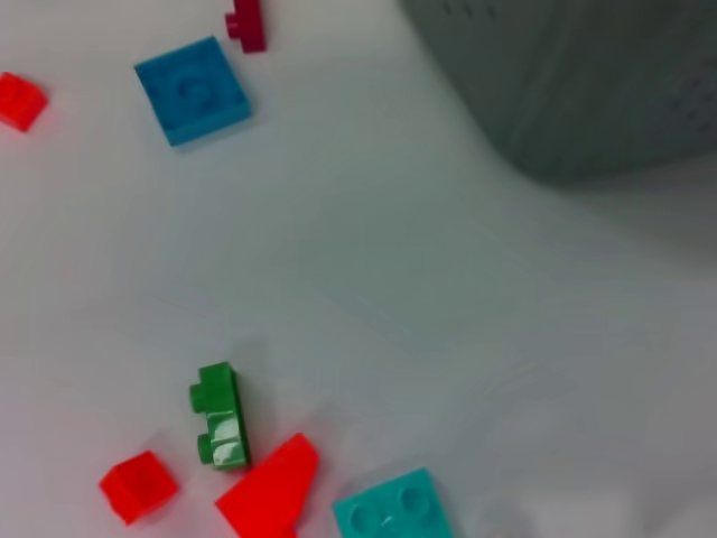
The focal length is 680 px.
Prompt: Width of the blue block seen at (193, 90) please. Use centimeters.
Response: ~3.2 centimeters

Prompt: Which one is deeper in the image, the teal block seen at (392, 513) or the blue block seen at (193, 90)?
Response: the blue block

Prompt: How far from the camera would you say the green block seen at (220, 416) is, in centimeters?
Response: ~20.7 centimeters

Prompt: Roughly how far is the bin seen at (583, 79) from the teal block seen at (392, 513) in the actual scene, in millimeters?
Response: ~136 millimeters

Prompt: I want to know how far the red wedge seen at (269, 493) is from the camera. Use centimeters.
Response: ~20.2 centimeters

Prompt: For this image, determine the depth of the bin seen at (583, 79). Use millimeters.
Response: ~187 millimeters

